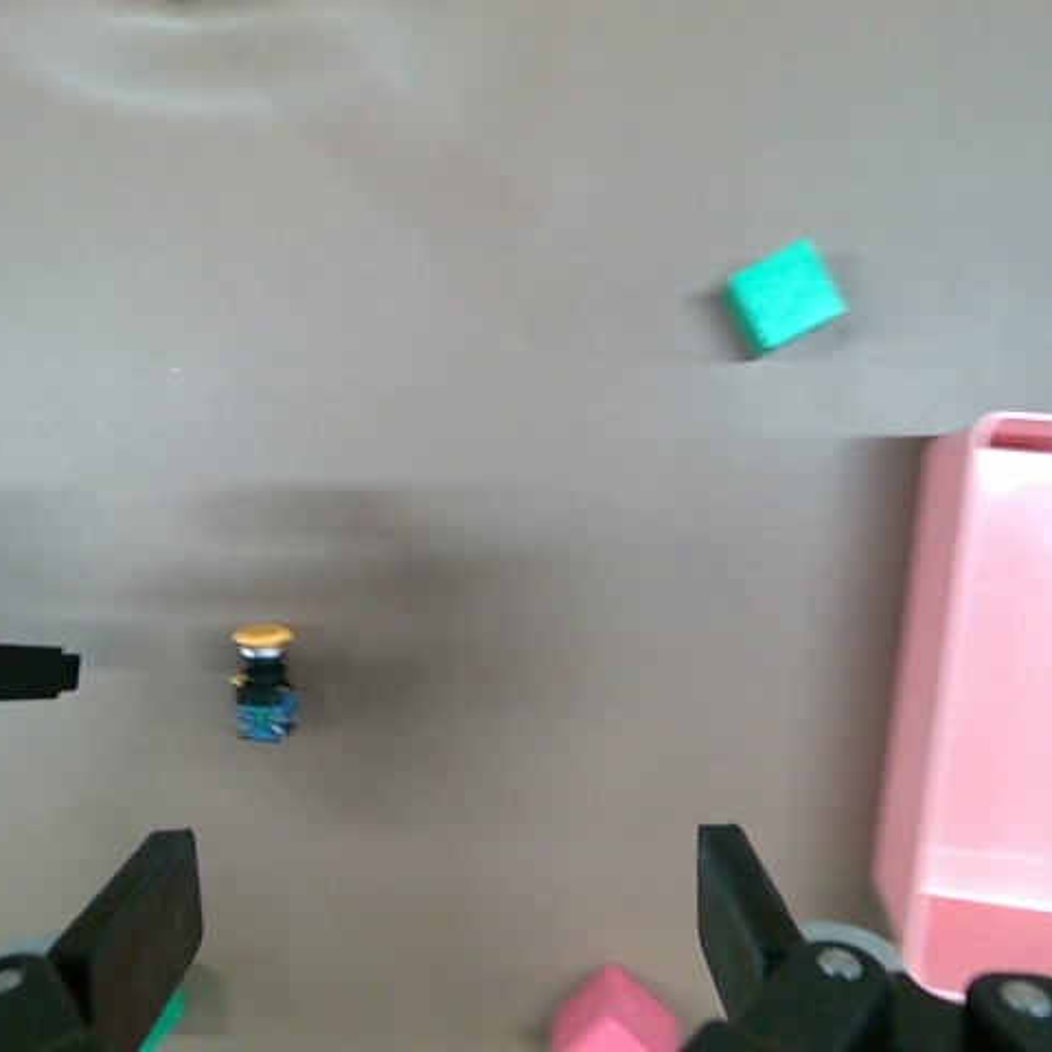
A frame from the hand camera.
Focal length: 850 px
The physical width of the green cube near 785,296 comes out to 56 millimetres.
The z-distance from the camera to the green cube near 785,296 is 495 millimetres.
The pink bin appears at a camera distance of 544 millimetres.
